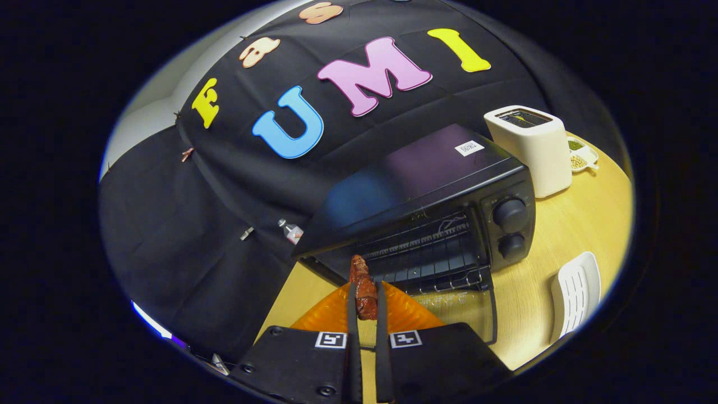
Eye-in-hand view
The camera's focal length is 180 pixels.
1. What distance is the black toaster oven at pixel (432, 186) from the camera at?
17.9 centimeters
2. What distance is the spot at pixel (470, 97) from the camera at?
46.9 centimeters
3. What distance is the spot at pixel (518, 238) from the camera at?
15.3 centimeters
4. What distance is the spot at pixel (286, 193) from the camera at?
83.4 centimeters
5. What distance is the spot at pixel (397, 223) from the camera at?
17.5 centimeters
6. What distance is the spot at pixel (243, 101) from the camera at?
56.7 centimeters
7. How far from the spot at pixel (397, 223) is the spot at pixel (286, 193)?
78.4 centimeters
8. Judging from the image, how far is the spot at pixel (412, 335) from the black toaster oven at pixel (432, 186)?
15.8 centimeters
